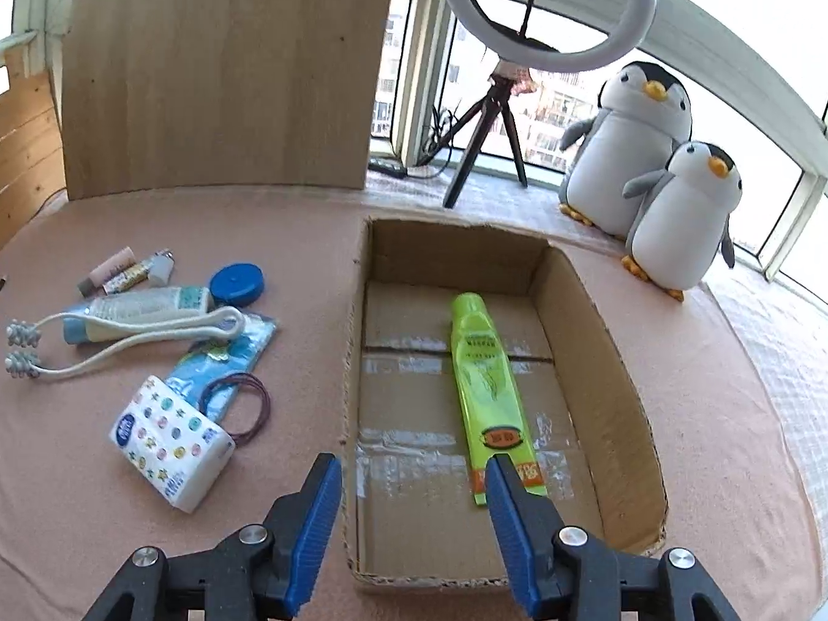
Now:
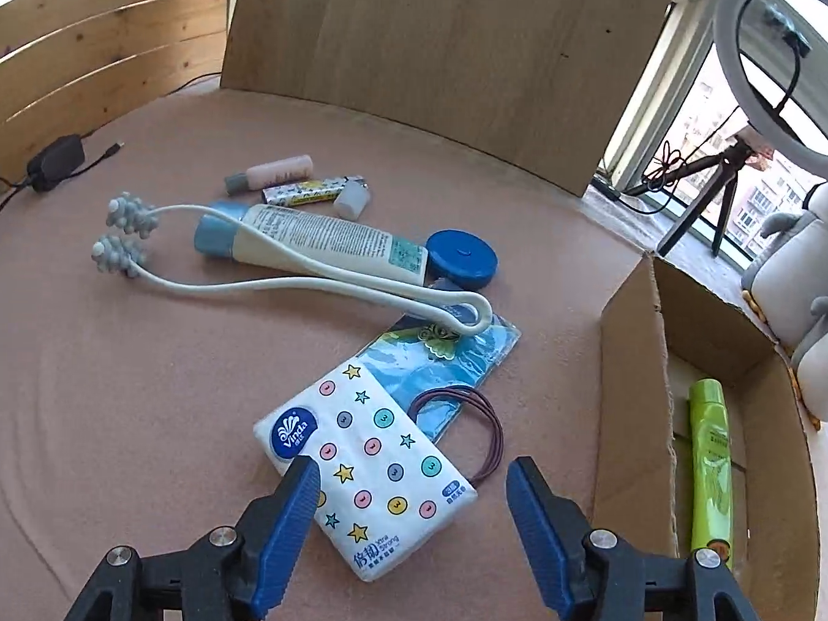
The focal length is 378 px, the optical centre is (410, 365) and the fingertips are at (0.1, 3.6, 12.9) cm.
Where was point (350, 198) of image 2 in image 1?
[157, 270]
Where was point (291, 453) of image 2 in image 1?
[126, 442]
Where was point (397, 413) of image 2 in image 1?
[175, 399]
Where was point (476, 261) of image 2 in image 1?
[245, 281]
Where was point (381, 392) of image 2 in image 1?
[166, 390]
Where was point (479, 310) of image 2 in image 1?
[236, 317]
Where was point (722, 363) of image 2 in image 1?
[501, 277]
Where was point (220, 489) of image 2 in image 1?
[108, 484]
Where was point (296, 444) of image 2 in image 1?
[127, 435]
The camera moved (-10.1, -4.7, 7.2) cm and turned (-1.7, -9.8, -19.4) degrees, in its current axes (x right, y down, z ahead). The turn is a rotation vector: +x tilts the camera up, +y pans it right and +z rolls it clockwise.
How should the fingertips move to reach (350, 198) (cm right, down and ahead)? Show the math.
Match in image 1: (157, 270)
Lens distortion: too large to triangulate
Depth by eye ≈ 25.4 cm
Right of the camera ≈ -4.4 cm
Down from the camera ≈ -12.2 cm
From the fingertips = (right, down, depth) - fingertips = (-4.4, -12.2, 25.4) - (0.1, 3.6, 12.9) = (-4.5, -15.8, 12.5) cm
Would the fingertips close on that exact spot? no
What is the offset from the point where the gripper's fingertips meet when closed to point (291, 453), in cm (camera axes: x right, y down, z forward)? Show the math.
Match in image 1: (126, 442)
Lens distortion: too large to triangulate
Depth by eye ≈ 13.4 cm
Right of the camera ≈ -4.5 cm
Down from the camera ≈ 3.3 cm
From the fingertips = (right, down, depth) - fingertips = (-4.5, 3.3, 13.4) - (0.1, 3.6, 12.9) = (-4.6, -0.3, 0.5) cm
Would the fingertips close on that exact spot? maybe
